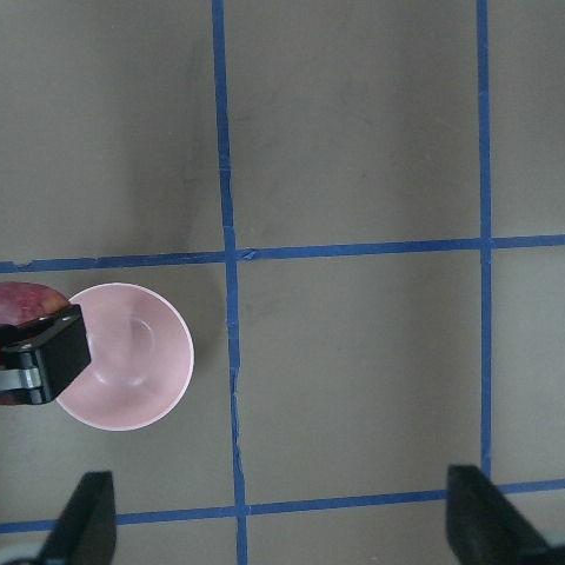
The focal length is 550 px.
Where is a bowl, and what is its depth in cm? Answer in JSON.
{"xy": [135, 379], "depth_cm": 49.7}
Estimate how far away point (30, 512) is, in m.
0.500
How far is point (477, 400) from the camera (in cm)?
51.8
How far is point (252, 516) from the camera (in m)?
0.514
